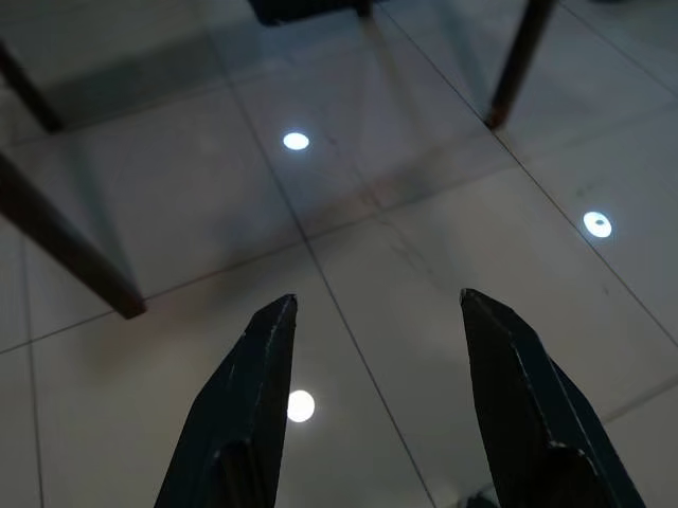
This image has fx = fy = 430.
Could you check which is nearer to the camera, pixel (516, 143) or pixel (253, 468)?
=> pixel (253, 468)
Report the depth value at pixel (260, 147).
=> 102.8 cm
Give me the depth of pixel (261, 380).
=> 7.6 cm
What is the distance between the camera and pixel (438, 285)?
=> 84.5 cm
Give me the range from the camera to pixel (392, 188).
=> 96.3 cm
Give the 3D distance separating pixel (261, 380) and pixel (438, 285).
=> 79.6 cm
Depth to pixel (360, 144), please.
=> 103.3 cm
